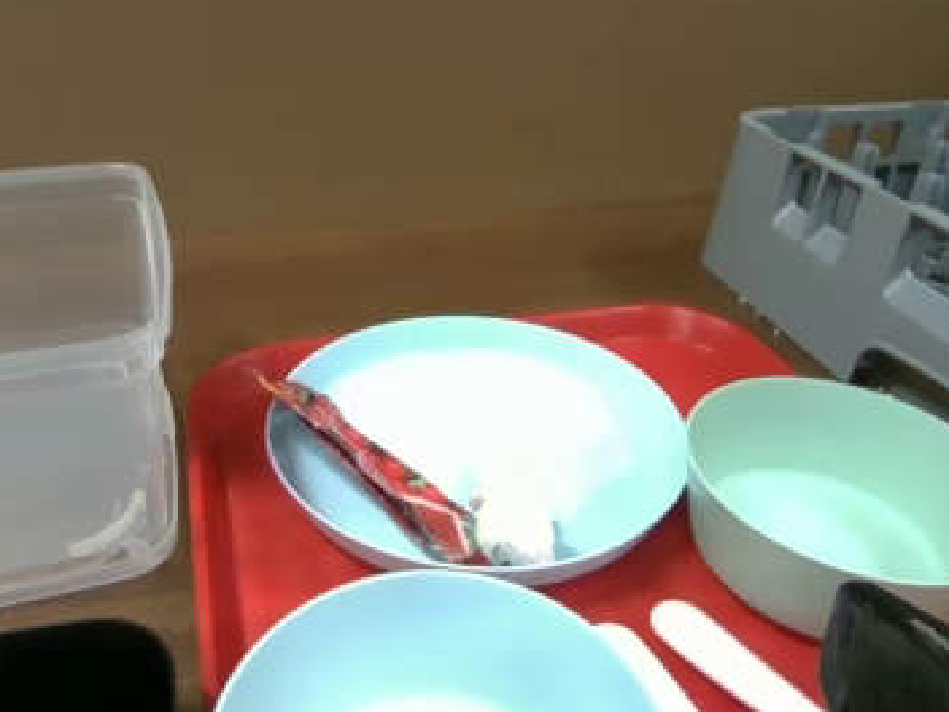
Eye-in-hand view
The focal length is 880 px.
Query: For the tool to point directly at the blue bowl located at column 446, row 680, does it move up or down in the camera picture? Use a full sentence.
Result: For the jaws to point directly at the blue bowl located at column 446, row 680, the camera frame direction is down.
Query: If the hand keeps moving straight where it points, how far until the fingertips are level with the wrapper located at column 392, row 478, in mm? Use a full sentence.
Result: The approach depth from the fingertips to the wrapper located at column 392, row 478 is about 229 mm.
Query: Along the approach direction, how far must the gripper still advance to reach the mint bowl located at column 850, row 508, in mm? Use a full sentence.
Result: The forward distance from the fingertips along the approach axis to the mint bowl located at column 850, row 508 is 223 mm.
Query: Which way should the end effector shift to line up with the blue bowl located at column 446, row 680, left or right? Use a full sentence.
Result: To line up with the blue bowl located at column 446, row 680, the gripper must shift right.
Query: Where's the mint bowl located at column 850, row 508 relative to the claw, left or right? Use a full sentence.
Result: Relative to the end effector, the mint bowl located at column 850, row 508 falls on the right.
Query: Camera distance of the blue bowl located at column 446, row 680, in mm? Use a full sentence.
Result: The distance from the camera to the blue bowl located at column 446, row 680 is 264 mm.
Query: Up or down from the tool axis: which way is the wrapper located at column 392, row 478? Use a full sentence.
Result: To aim directly at the wrapper located at column 392, row 478, the end effector must shift, in its own frame, down.
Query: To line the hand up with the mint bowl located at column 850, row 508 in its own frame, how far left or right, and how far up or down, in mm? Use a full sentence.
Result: To center the mint bowl located at column 850, row 508 on the tool axis, the gripper moves 187 mm to the right and 160 mm down.
